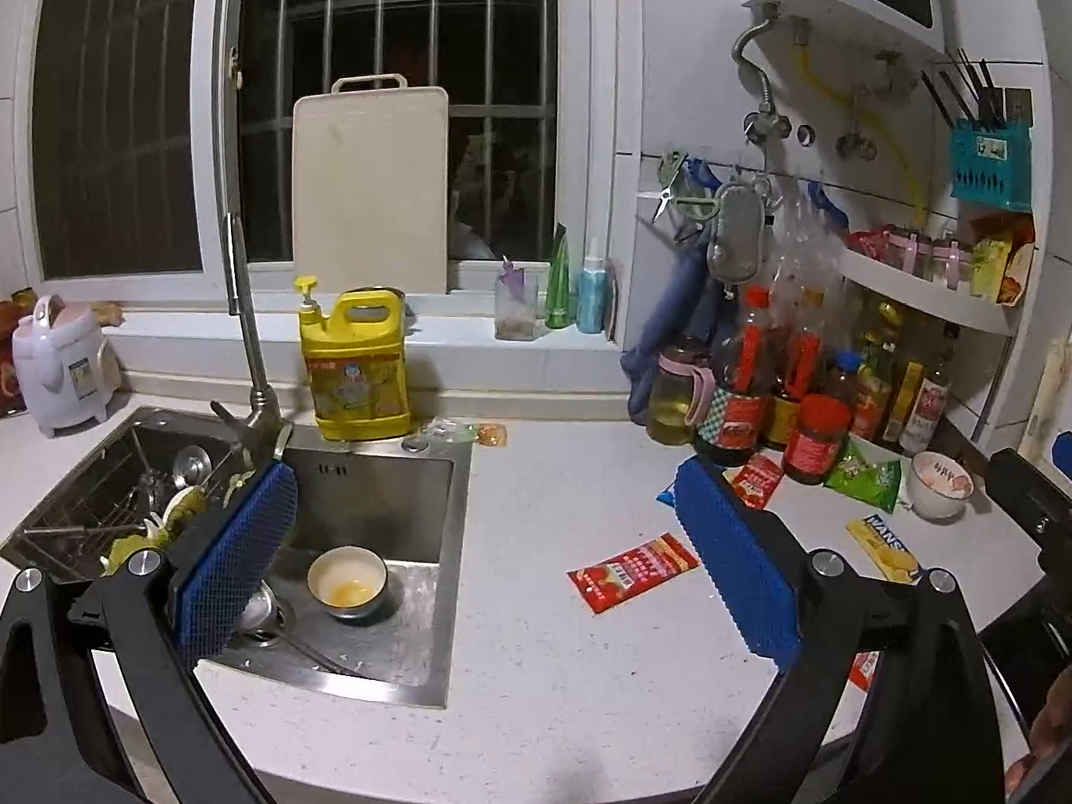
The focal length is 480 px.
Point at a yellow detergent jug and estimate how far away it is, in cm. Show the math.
Position in the image: (356, 372)
Edge pixels: (303, 361), (404, 354)
Apparent span = √((404 - 303)² + (361 - 354)²) = 101 px
Actual span ≈ 14.0 cm
Distance from the camera = focal length · actual span / apparent span = 480 · 14.0 / 101 = 66.5 cm
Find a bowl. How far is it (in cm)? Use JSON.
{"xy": [346, 583], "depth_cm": 63.4}
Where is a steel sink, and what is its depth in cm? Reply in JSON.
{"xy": [407, 489], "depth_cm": 67.0}
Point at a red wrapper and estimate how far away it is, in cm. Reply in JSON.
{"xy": [633, 563], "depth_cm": 45.7}
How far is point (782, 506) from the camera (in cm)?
52.5
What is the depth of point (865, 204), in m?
0.61
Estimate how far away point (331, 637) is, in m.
0.57
